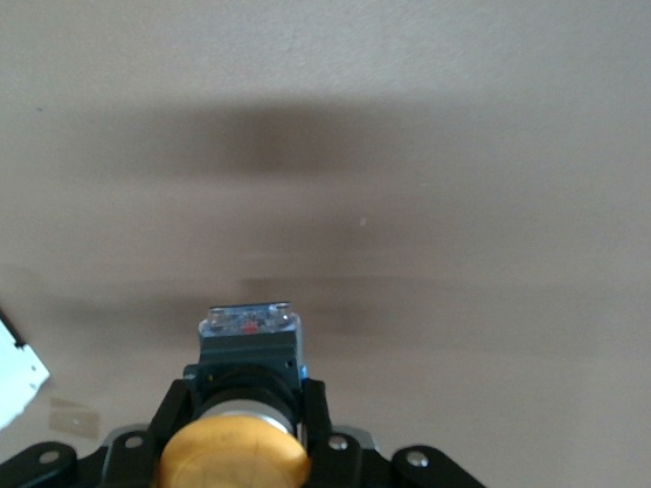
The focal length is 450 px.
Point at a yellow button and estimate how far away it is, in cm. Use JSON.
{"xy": [231, 469], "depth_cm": 10.5}
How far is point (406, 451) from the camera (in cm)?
11.2
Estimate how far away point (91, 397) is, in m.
0.243
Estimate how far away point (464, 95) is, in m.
0.185
